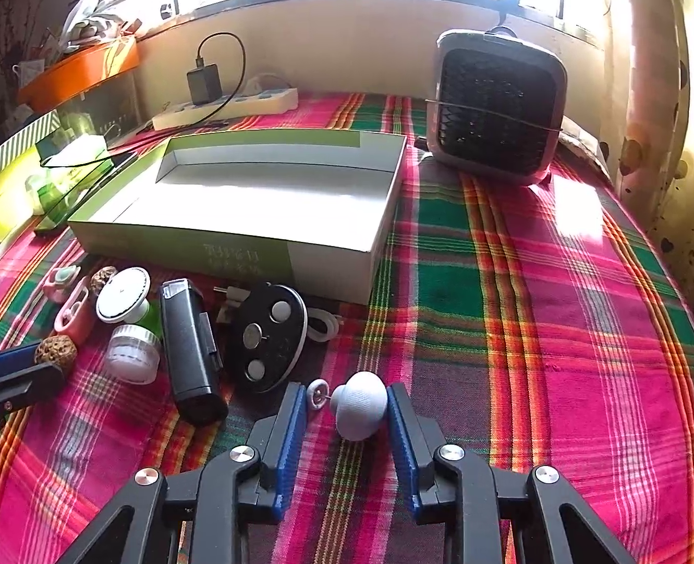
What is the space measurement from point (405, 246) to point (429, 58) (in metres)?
0.44

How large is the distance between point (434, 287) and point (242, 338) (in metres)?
0.10

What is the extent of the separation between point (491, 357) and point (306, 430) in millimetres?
91

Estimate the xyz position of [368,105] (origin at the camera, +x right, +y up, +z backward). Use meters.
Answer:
(0.033, 0.271, -0.438)

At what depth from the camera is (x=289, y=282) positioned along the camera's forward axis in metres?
0.16

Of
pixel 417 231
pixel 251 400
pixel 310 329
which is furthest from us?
pixel 417 231

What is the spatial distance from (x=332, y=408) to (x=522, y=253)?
160 millimetres

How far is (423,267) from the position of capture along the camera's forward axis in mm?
180

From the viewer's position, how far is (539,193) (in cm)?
25.2

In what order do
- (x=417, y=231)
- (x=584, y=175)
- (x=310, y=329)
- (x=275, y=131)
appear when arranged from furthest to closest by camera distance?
(x=584, y=175)
(x=275, y=131)
(x=417, y=231)
(x=310, y=329)

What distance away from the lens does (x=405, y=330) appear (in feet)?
0.49

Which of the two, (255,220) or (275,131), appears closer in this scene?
(255,220)

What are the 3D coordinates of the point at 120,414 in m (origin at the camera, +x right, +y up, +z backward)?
(-0.110, -0.061, -0.117)

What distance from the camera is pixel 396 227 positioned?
0.679 ft

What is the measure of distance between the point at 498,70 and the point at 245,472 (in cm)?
28.6

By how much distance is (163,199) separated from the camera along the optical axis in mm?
247

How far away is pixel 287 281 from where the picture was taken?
0.527 feet

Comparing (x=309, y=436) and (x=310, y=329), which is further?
(x=310, y=329)

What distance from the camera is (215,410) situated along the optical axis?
111 mm

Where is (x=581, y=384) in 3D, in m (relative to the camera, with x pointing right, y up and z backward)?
(0.118, -0.048, -0.123)

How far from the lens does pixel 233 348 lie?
0.13 m

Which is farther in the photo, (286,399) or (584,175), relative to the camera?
(584,175)

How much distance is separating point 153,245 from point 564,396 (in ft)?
0.79
